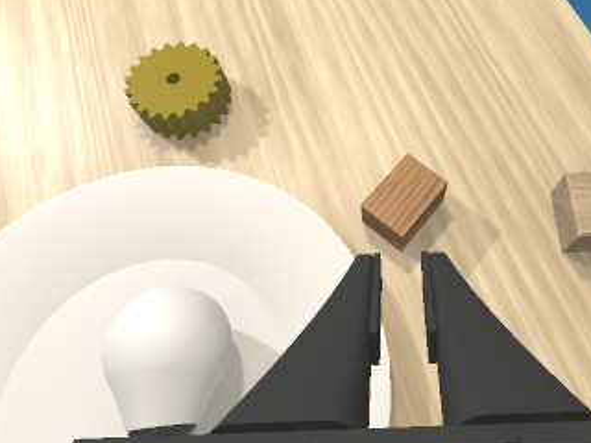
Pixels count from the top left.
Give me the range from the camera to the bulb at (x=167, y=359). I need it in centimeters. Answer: Around 22.0 centimeters.
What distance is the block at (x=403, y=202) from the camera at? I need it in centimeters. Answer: I'd say 25.4 centimeters.
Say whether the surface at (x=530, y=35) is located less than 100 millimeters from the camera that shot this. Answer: no
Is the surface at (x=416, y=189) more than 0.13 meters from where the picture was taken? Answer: yes
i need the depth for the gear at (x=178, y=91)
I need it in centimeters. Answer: 29.9 centimeters.
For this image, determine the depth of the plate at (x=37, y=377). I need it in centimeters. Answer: 27.7 centimeters from the camera.
